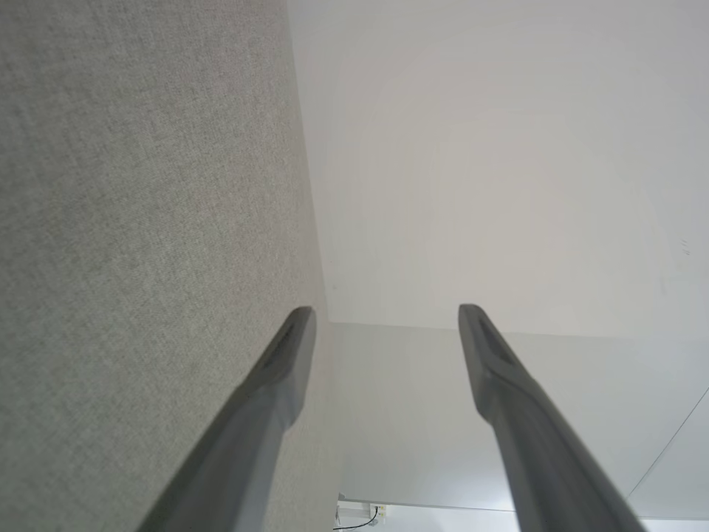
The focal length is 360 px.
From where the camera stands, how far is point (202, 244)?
19.6 centimetres

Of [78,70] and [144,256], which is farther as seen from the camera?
[144,256]

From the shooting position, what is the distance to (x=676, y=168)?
1.332 ft

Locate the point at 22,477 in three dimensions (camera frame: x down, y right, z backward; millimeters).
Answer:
(69, -108, -122)

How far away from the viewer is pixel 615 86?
38.1cm

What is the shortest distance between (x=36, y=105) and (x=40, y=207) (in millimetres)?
31

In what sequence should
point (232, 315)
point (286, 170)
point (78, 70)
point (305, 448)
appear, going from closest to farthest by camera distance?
point (78, 70), point (232, 315), point (286, 170), point (305, 448)

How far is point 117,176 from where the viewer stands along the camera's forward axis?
14.4cm

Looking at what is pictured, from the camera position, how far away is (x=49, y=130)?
0.387 feet

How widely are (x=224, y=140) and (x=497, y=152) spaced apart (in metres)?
0.369

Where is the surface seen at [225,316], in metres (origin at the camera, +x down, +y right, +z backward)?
(0.030, -0.075, -0.221)

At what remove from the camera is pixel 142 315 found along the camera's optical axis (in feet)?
0.532

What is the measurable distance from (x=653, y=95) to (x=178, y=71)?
0.492 m

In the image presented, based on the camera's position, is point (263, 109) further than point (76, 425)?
Yes

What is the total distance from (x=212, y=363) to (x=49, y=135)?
134mm

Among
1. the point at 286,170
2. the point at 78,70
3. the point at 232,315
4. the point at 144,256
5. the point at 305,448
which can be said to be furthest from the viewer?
the point at 305,448

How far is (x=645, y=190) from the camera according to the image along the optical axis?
0.429 m

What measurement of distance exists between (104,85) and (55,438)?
12.6 cm

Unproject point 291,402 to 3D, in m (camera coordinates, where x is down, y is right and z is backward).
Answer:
(0.030, -0.014, -0.083)

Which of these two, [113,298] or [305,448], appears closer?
[113,298]

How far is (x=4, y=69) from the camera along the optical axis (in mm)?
103

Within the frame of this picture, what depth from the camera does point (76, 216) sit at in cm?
13.0

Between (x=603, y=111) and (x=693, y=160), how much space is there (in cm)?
14.0
